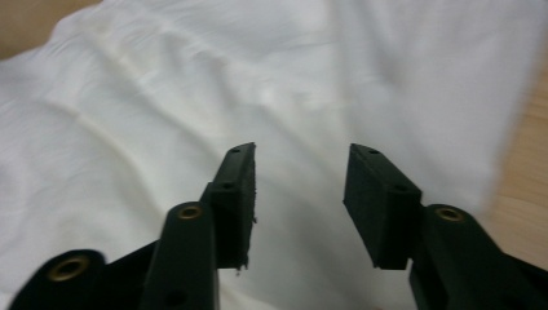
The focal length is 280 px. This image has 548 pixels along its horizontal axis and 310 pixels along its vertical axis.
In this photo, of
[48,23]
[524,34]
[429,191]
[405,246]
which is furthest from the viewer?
[48,23]

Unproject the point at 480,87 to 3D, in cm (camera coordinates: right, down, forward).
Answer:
(15.0, -5.0, 20.2)

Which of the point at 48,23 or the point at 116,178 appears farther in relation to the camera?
the point at 48,23

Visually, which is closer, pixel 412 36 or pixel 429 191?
pixel 429 191

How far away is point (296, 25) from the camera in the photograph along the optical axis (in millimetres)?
265

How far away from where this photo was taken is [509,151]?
175 millimetres

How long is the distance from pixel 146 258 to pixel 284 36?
23.9 cm

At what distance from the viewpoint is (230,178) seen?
0.08 metres

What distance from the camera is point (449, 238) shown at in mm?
61

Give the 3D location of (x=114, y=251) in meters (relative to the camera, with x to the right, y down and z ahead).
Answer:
(-0.099, 0.060, 0.174)

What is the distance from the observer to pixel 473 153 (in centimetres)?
17.7

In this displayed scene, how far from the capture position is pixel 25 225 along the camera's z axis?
0.19 meters

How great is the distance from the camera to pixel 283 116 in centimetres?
21.1

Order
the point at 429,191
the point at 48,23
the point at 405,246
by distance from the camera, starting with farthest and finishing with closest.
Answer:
1. the point at 48,23
2. the point at 429,191
3. the point at 405,246

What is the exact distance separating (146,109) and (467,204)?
0.785 ft

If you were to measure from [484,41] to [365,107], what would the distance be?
11.7 cm

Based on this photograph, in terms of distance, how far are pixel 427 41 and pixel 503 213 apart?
0.484 feet

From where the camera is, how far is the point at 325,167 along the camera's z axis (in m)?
0.19

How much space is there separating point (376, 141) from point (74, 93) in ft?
0.88

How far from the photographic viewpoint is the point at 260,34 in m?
0.27

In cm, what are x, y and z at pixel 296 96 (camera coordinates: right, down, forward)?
(1.9, -4.7, 22.0)

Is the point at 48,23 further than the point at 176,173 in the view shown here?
Yes

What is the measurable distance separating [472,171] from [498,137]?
0.03m
